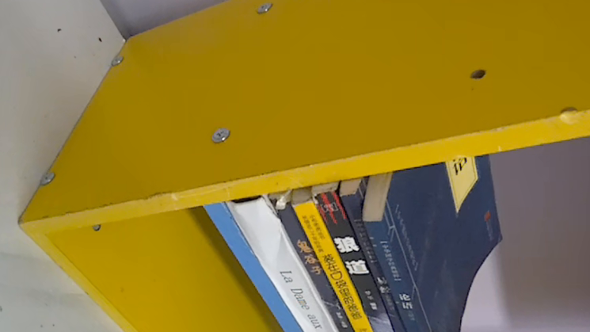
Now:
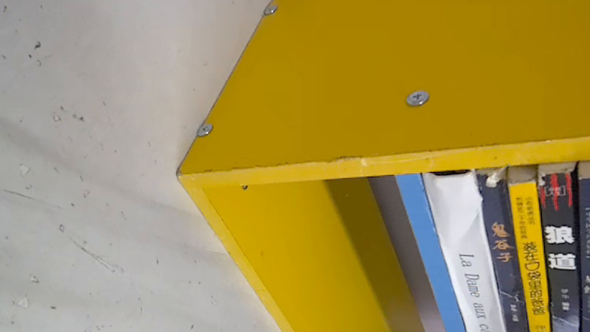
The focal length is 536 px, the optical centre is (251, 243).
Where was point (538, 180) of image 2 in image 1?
[314, 199]
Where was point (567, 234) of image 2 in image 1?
[352, 243]
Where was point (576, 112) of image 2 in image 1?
[334, 139]
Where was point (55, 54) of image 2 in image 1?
out of view
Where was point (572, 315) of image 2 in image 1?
[381, 314]
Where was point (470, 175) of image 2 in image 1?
[262, 200]
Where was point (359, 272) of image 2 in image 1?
[242, 298]
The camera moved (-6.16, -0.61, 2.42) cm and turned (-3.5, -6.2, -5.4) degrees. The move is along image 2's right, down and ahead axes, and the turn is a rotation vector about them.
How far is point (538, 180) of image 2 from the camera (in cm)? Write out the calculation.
In image 1: (314, 199)
Lens distortion: small
Without the rotation = (314, 199) rotated by (3.5, 6.2, 5.4) degrees = (380, 174)
Shift in x = 380 - 538 = -158 px
Pixels from centre = 380 - 251 = 129 px
Depth = (focal length * move right - pixels from centre * move ahead) / shift = (536 * (-6.16) - 129 * 2.42) / (-158) = (-3301.76 - 312.18) / (-158) = -3613.94 / (-158) = 22.9 cm
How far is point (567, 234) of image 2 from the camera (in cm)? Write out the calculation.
In image 1: (352, 243)
Lens distortion: small
Without the rotation = (352, 243) rotated by (3.5, 6.2, 5.4) degrees = (415, 222)
Shift in x = 415 - 567 = -152 px
Pixels from centre = 415 - 251 = 164 px
Depth = (focal length * move right - pixels from centre * move ahead) / shift = (536 * (-6.16) - 164 * 2.42) / (-152) = (-3301.76 - 396.88) / (-152) = -3698.64 / (-152) = 24.3 cm
